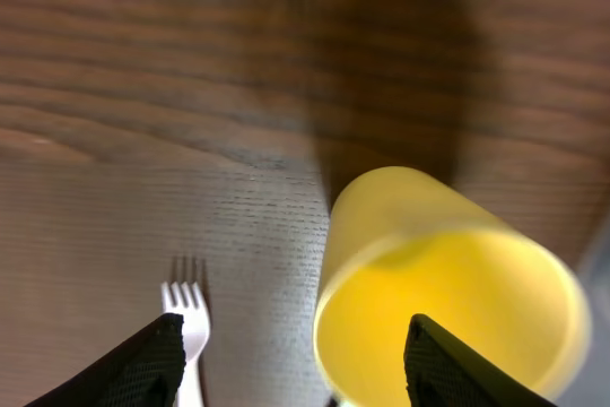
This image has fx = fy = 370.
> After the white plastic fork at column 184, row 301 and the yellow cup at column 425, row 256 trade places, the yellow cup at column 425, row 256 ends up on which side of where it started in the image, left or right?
left
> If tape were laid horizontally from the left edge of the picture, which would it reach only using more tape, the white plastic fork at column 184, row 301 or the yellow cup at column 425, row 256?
the yellow cup
